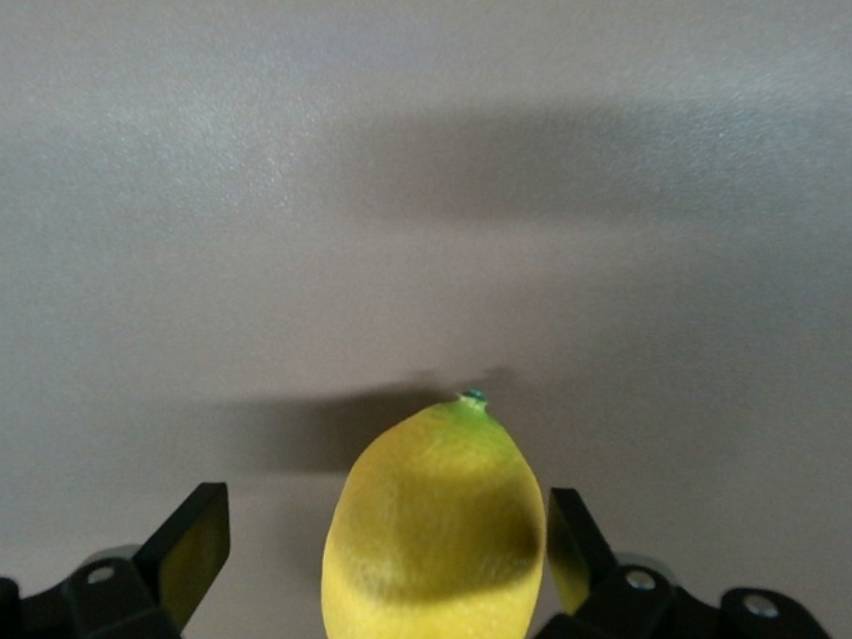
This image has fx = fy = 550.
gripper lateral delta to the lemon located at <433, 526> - 0.013m to the right
